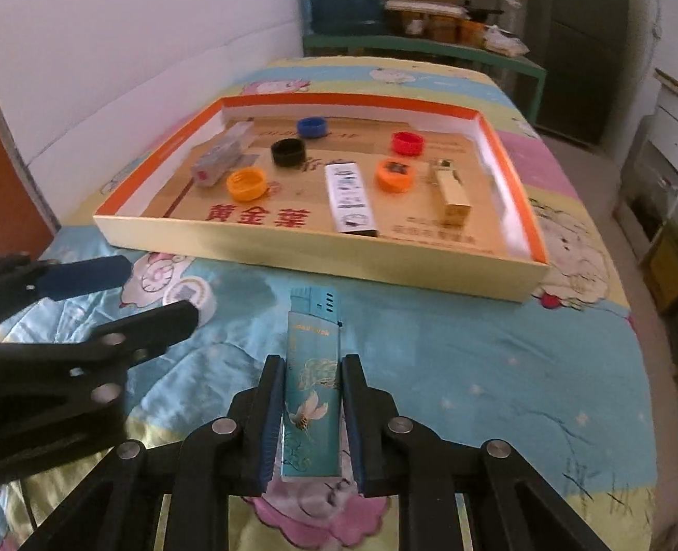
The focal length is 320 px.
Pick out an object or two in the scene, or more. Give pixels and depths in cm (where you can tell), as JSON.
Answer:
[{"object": "white cap", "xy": [189, 295]}, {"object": "lighter", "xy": [312, 393], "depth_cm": 11.3}, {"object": "tray", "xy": [321, 248], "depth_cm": 16.6}]

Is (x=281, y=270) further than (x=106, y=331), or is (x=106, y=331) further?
(x=281, y=270)

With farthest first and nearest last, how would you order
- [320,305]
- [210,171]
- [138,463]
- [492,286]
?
1. [210,171]
2. [492,286]
3. [320,305]
4. [138,463]

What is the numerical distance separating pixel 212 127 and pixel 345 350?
301mm

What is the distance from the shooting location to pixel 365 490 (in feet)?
0.210

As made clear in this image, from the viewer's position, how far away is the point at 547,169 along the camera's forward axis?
11.03 inches

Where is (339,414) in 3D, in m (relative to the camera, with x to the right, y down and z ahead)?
(0.001, 0.052, 0.112)

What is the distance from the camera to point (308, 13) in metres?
0.803

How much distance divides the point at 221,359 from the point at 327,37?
1.059 meters

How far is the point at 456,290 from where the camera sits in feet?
0.564

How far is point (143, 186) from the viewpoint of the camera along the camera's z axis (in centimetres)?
23.0

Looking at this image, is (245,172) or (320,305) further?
(245,172)

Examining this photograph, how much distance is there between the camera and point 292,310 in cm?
13.3

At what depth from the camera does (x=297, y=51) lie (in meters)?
0.815

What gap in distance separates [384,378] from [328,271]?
6.8 centimetres

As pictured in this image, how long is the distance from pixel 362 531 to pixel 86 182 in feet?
1.264

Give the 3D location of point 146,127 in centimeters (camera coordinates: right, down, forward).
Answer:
(-24.7, -19.7, 33.0)

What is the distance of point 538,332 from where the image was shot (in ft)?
0.512
